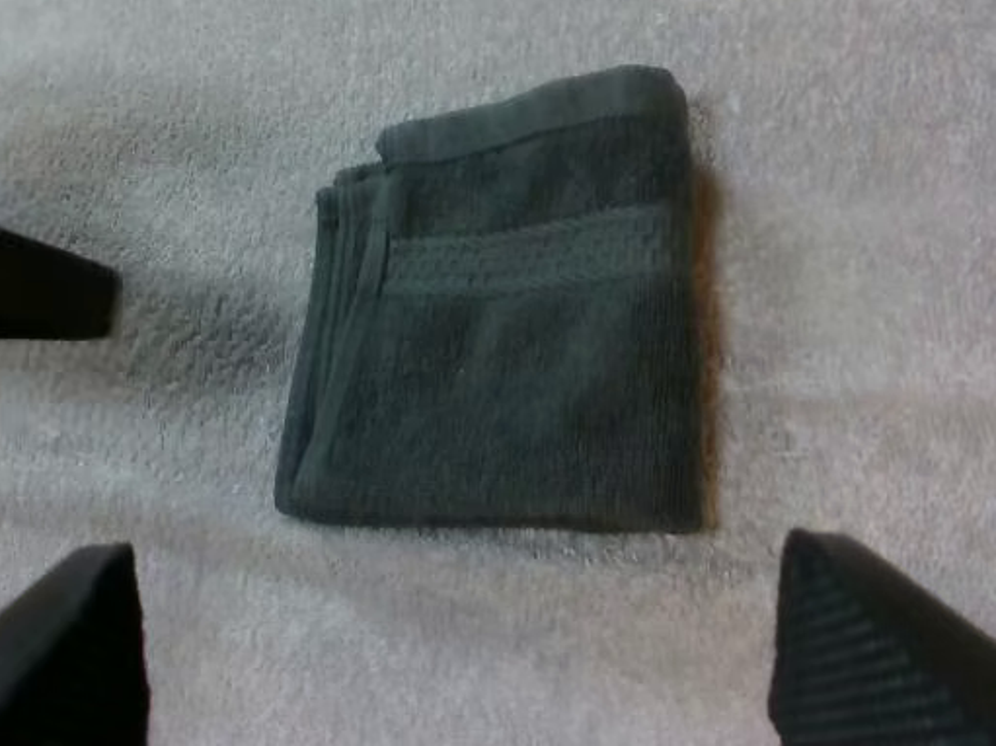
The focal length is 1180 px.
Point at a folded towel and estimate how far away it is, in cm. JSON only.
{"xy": [509, 339], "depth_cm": 35.4}
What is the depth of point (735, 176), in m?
0.365
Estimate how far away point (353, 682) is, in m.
0.374
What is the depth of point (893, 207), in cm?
34.3
